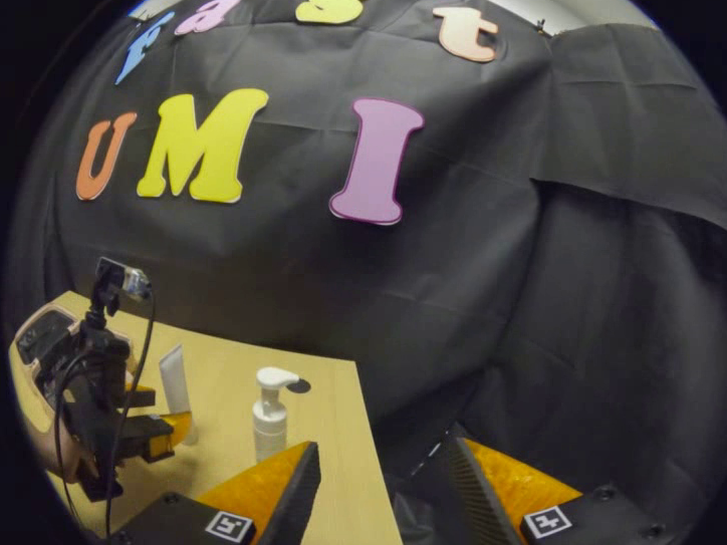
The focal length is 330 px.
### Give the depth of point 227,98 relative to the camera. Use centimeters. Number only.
69

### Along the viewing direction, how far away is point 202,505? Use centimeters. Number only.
6

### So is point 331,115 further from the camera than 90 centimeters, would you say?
no

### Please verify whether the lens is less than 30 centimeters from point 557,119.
no

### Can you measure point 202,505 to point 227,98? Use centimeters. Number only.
91

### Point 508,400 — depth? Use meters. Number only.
0.80

